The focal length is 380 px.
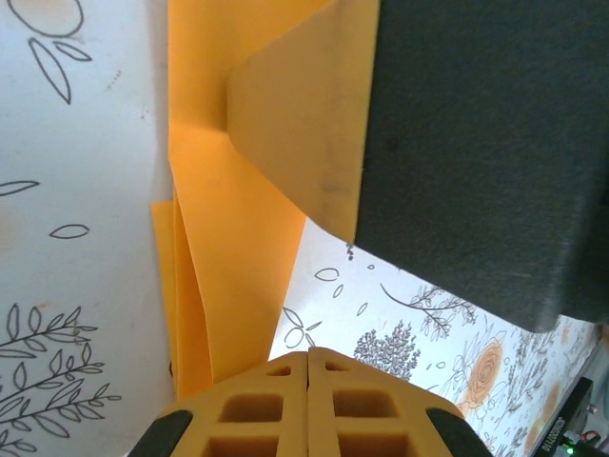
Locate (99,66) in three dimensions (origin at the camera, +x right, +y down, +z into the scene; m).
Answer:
(-0.036, -0.029, 0.066)

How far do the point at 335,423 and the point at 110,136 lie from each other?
0.064 metres

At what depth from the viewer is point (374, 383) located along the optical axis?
0.236ft

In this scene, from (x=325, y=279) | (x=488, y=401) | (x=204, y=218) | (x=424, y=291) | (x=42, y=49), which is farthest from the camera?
(x=488, y=401)

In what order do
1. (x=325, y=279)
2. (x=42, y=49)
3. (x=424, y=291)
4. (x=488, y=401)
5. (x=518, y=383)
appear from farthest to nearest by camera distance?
(x=518, y=383), (x=488, y=401), (x=424, y=291), (x=325, y=279), (x=42, y=49)

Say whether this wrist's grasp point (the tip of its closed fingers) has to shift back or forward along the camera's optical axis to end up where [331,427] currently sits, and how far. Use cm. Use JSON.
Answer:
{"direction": "back", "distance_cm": 3.5}

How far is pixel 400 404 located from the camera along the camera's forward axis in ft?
0.212

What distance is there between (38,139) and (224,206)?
36 mm

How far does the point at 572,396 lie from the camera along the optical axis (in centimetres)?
37.6

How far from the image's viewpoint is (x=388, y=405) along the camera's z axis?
6.9 centimetres

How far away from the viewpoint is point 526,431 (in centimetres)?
29.9

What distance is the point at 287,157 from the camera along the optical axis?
0.204ft

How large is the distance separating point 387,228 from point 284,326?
62 mm

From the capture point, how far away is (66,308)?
0.070m

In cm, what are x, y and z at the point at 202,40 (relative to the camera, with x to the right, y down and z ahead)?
(-2.0, -3.8, 7.5)

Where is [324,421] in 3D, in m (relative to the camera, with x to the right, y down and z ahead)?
(0.004, 0.031, 0.060)

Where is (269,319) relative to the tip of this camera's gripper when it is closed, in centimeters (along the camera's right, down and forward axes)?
(-1.0, -1.2, 0.3)

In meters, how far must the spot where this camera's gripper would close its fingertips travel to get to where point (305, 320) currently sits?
0.020

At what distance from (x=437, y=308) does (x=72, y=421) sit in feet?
0.451

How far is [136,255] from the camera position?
77mm

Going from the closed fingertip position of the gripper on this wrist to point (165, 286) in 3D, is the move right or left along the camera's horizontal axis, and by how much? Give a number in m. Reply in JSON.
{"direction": "left", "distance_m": 0.031}

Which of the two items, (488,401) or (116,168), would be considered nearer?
(116,168)

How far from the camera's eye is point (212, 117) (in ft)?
0.261

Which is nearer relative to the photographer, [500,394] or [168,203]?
[168,203]

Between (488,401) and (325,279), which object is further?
(488,401)

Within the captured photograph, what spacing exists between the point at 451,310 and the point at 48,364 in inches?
6.14

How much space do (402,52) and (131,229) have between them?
5.9cm
